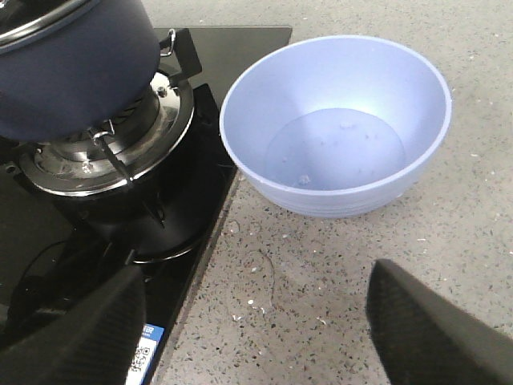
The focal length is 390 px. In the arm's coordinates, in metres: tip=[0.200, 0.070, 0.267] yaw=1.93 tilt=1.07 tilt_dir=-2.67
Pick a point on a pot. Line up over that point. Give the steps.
Pot: pixel (78, 59)
Spot straight below the gripper: below the image
Gap right in the image ≈ -0.121 m
Gap up in the image ≈ 0.182 m
Image right, in the arm's axes = (cos(yaw), sin(yaw)) = (cos(1.93), sin(1.93)) = (-0.352, 0.936)
Image up, in the arm's axes = (-sin(yaw), cos(yaw)) = (-0.936, -0.352)
Move = gap right * image right + gap up * image up = -0.121 * (-0.352, 0.936) + 0.182 * (-0.936, -0.352) = (-0.128, -0.177) m
Goal = tip + move = (0.200, 0.070) + (-0.128, -0.177) = (0.072, -0.107) m
Length of the move = sqrt((-0.128)^2 + (-0.177)^2) = 0.218 m
Lined up before moving (within 0.02 m)? 0.218 >= 0.02, so no
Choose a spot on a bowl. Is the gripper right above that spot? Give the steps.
Bowl: pixel (333, 123)
Spot straight below the gripper: below the image
Gap right in the image ≈ 0.040 m
Gap up in the image ≈ 0.201 m
Image right, in the arm's axes = (cos(yaw), sin(yaw)) = (cos(1.93), sin(1.93)) = (-0.352, 0.936)
Image up, in the arm's axes = (-sin(yaw), cos(yaw)) = (-0.936, -0.352)
Move = gap right * image right + gap up * image up = 0.040 * (-0.352, 0.936) + 0.201 * (-0.936, -0.352) = (-0.202, -0.033) m
Goal = tip + move = (0.200, 0.070) + (-0.202, -0.033) = (-0.002, 0.037) m
Length of the move = sqrt((-0.202)^2 + (-0.033)^2) = 0.205 m
Lined up (within 0.02 m)? 0.205 >= 0.02, so no
